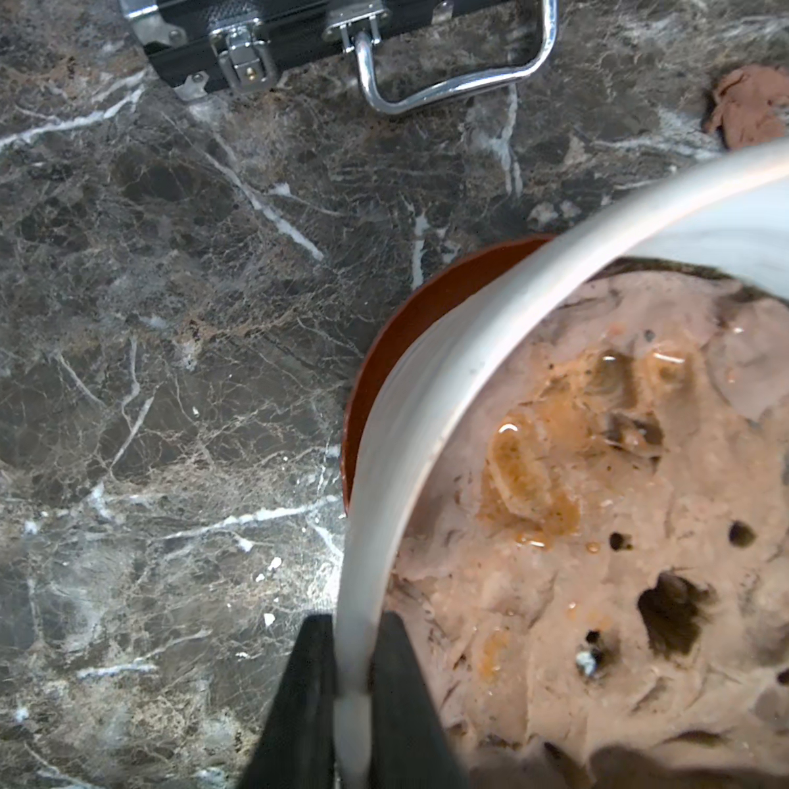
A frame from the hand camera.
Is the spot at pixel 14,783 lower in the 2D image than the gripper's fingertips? yes
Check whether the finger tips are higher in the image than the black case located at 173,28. no
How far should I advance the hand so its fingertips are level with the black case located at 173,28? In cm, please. 17.6 cm
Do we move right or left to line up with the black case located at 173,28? left
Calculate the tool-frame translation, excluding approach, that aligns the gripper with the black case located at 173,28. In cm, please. left: 7.8 cm and up: 13.0 cm
